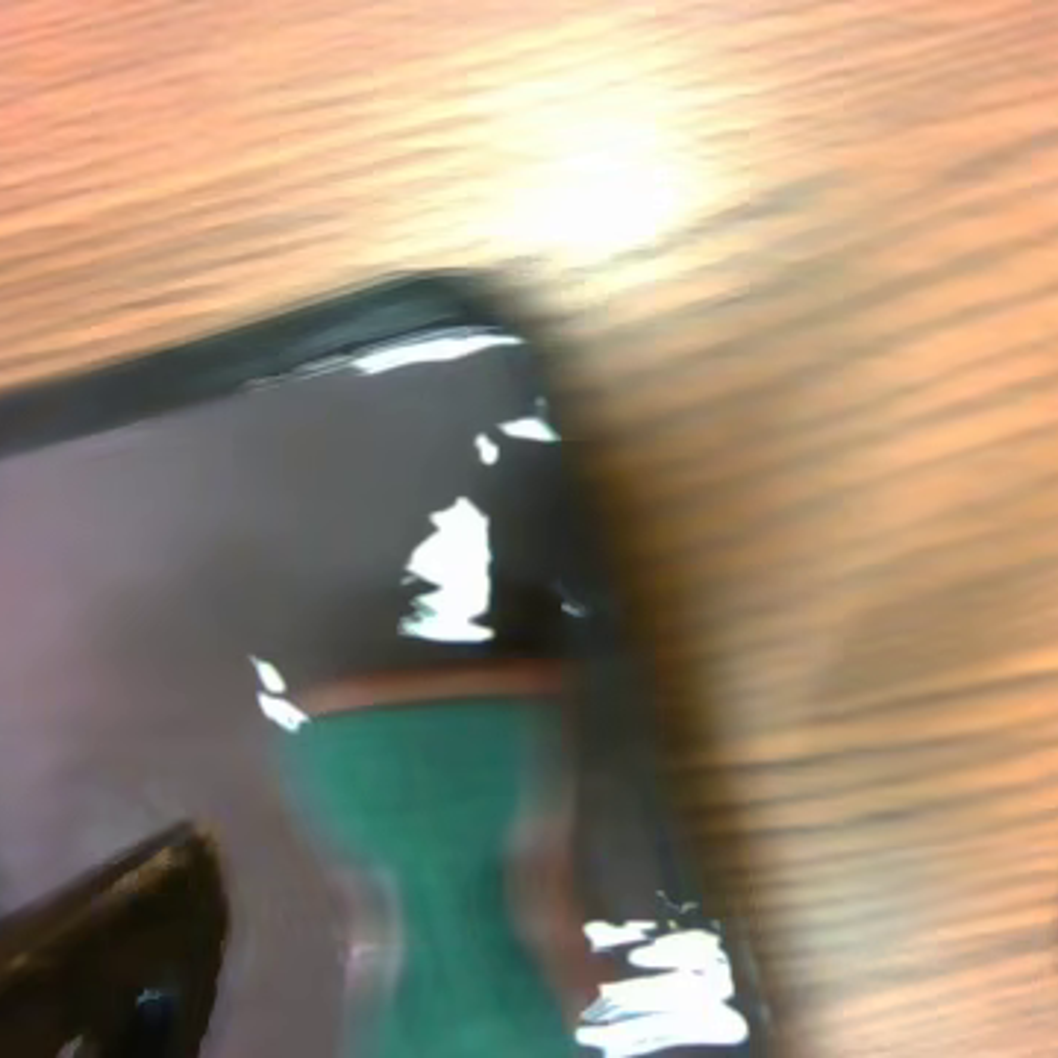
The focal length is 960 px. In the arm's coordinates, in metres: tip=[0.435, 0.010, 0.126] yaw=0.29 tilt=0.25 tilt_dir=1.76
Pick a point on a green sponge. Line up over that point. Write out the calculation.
Green sponge: at (409, 777)
Spot straight below the gripper: (636, 575)
Offset right in the image ≈ -0.054 m
Offset up in the image ≈ -0.049 m
Image right, in the arm's axes = (cos(yaw), sin(yaw)) = (cos(0.29), sin(0.29)) = (0.958, 0.286)
Image up, in the arm's axes = (-sin(yaw), cos(yaw)) = (-0.286, 0.958)
Move = offset right * image right + offset up * image up = -0.054 * (0.958, 0.286) + (-0.049) * (-0.286, 0.958) = (-0.038, -0.062) m
Target = tip + move = (0.435, 0.010) + (-0.038, -0.062) = (0.397, -0.052) m
Length of the move = sqrt((-0.038)^2 + (-0.062)^2) = 0.073 m
Lined up already (within 0.02 m)? 0.073 >= 0.02, so no
